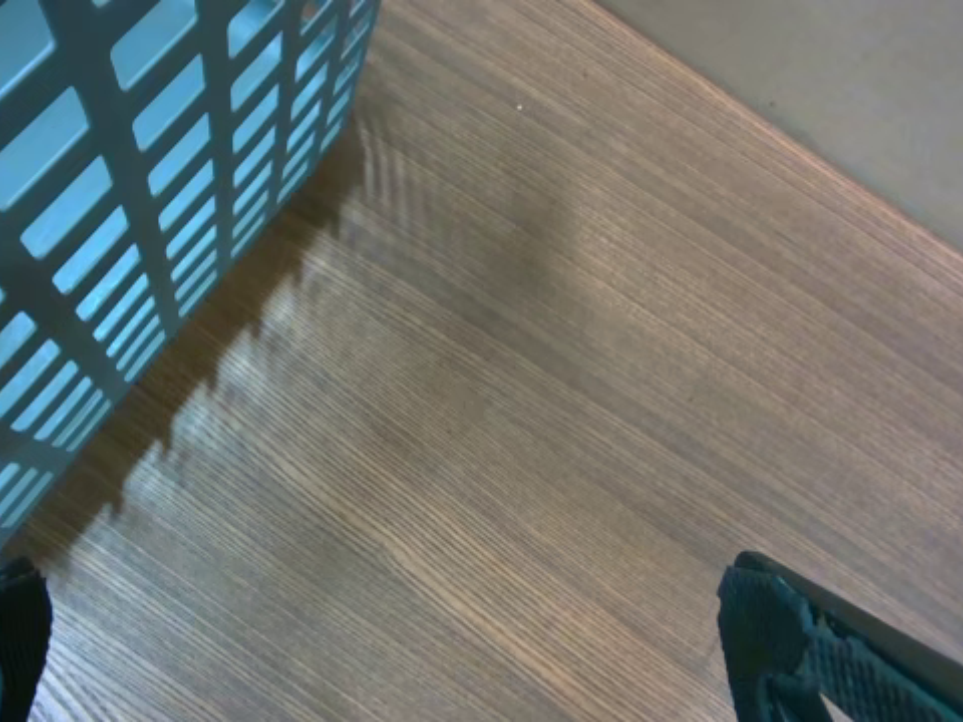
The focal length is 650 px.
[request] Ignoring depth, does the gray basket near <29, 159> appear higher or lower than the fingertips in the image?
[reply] higher
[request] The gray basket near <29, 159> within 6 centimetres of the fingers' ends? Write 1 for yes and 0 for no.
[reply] 0
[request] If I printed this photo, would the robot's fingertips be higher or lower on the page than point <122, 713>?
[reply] higher
